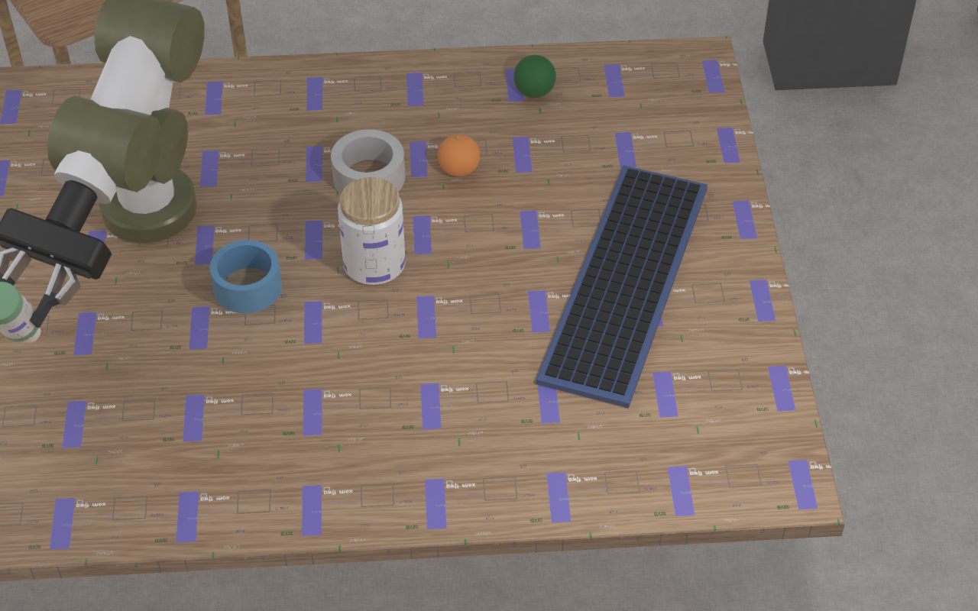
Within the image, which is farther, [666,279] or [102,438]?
[666,279]

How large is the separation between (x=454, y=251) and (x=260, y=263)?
0.279 metres

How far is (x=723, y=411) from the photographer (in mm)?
2312

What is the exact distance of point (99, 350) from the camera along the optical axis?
2.385 m

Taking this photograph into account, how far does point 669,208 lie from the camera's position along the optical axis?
8.318ft

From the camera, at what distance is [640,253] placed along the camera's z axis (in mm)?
2477

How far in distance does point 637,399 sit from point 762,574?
926 mm

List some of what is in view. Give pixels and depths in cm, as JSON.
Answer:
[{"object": "ball", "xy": [535, 75], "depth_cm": 266.9}, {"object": "bottle", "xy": [16, 315], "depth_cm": 220.3}]

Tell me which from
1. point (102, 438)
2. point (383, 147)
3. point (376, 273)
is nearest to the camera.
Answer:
point (102, 438)

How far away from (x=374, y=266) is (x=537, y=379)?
11.35 inches

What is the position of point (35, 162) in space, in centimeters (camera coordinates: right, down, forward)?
(-68.8, -21.7, 262.8)

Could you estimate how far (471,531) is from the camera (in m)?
2.188

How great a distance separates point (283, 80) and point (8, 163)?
0.445 m

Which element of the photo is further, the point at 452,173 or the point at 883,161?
the point at 883,161

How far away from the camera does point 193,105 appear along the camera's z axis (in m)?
2.709

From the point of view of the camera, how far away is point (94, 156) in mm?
2283

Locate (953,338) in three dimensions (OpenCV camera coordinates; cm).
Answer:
(93.5, 6.7, 348.9)

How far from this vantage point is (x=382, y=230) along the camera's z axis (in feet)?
7.794
